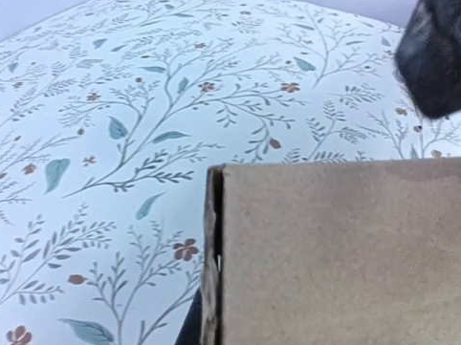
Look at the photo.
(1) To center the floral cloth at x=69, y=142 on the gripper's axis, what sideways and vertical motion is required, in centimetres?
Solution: Left: 12.0cm; down: 2.1cm.
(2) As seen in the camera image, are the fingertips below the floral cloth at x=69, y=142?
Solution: Yes.
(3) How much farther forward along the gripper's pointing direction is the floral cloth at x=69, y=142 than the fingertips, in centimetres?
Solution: 14.9cm.
